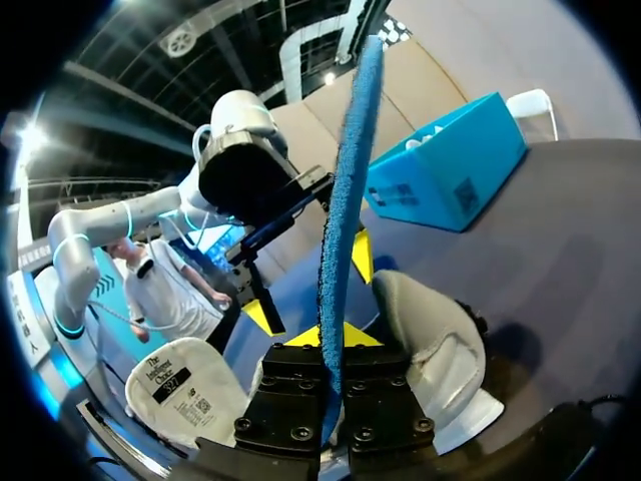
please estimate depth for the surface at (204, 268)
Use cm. roughly 198.0 cm
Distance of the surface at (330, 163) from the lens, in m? roughly 1.955 m
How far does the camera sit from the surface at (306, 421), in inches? roughly 1.9 in
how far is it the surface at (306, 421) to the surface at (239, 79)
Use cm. roughly 572.2 cm
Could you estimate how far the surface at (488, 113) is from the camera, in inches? roughly 9.6 in
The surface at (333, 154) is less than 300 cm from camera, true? yes
